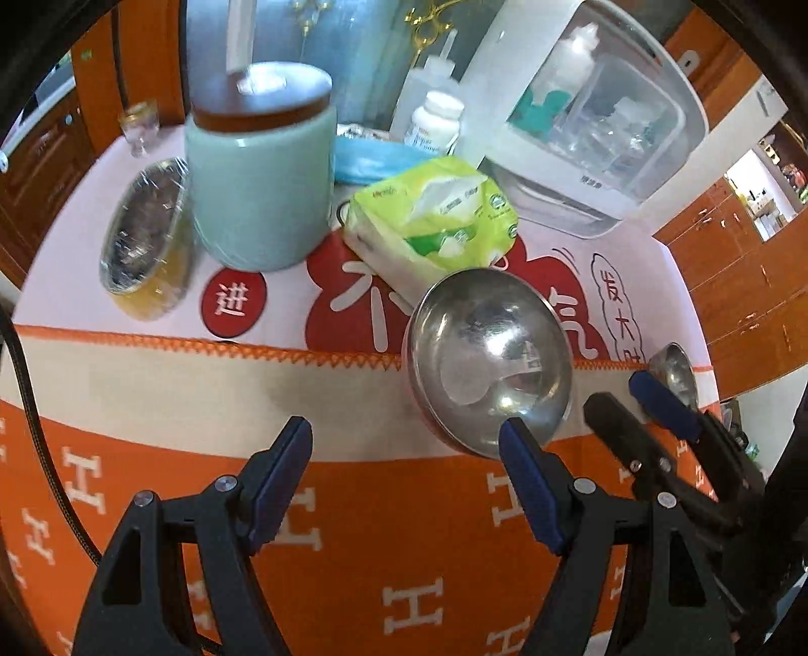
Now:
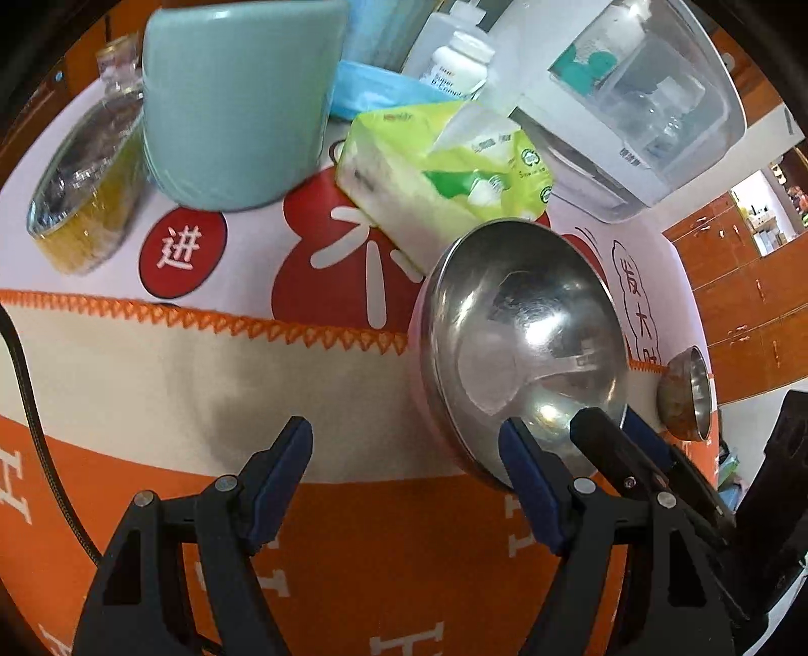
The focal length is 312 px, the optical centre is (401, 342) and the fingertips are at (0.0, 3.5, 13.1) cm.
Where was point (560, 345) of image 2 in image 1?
[517, 354]
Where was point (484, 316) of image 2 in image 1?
[457, 338]
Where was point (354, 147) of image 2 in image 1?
[354, 218]
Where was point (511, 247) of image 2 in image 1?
[468, 289]
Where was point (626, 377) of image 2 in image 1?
[571, 375]
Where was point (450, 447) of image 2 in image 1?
[440, 435]
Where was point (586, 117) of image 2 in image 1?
[545, 156]
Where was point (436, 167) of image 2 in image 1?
[412, 233]
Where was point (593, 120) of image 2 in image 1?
[551, 158]
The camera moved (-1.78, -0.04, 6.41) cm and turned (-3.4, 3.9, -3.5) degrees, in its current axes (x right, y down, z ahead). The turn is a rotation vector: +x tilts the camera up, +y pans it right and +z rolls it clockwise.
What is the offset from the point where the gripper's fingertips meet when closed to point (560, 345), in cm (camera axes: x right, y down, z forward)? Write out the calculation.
Match in image 1: (517, 354)
Lens distortion: too large to triangulate
Depth by eye ≈ 14.8 cm
Right of the camera ≈ 8.3 cm
Down from the camera ≈ 0.2 cm
From the fingertips = (right, down, depth) - fingertips = (8.3, 0.2, 14.8) - (0.0, 3.5, 13.1) = (8.3, -3.3, 1.7) cm
Between the fingers? no
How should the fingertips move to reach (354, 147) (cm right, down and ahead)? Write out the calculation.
Match in image 1: (354, 218)
Lens distortion: too large to triangulate
Depth by eye ≈ 14.7 cm
Right of the camera ≈ -2.6 cm
Down from the camera ≈ -10.8 cm
From the fingertips = (right, down, depth) - fingertips = (-2.6, -10.8, 14.7) - (0.0, 3.5, 13.1) = (-2.6, -14.3, 1.6) cm
Between the fingers? no
